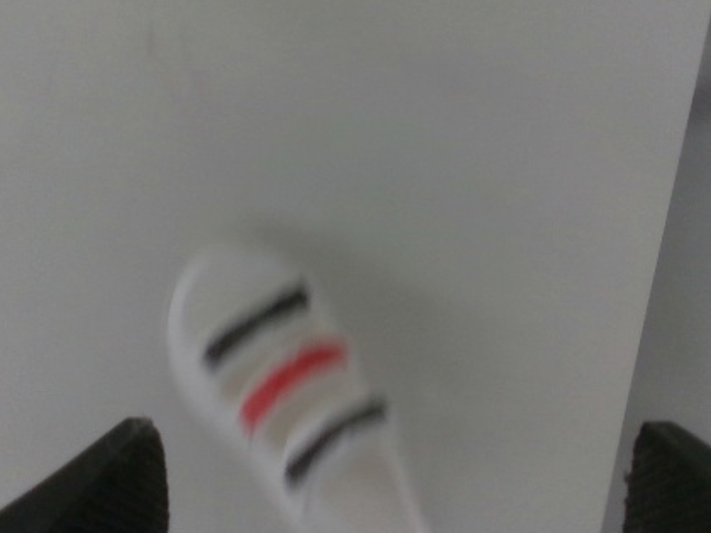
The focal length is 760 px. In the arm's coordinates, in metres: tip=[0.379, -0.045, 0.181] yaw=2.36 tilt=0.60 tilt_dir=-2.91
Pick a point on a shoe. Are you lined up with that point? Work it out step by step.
Shoe: at (292, 400)
Going straight down, the gripper lands at: (239, 432)
Gap right in the picture ≈ 0.014 m
Gap up in the picture ≈ 0.010 m
Picture right, in the arm's axes = (cos(yaw), sin(yaw)) = (cos(2.36), sin(2.36)) = (-0.710, 0.704)
Picture up, in the arm's axes = (-sin(yaw), cos(yaw)) = (-0.704, -0.710)
Move = gap right × picture right + gap up × picture up = 0.014 × (-0.710, 0.704) + 0.010 × (-0.704, -0.710) = (-0.017, 0.003) m
Target = tip + move = (0.379, -0.045) + (-0.017, 0.003) = (0.362, -0.042) m
Length of the move = √((-0.017)² + 0.003²) = 0.017 m
Lined up (within 0.02 m)? 0.017 < 0.02, so yes
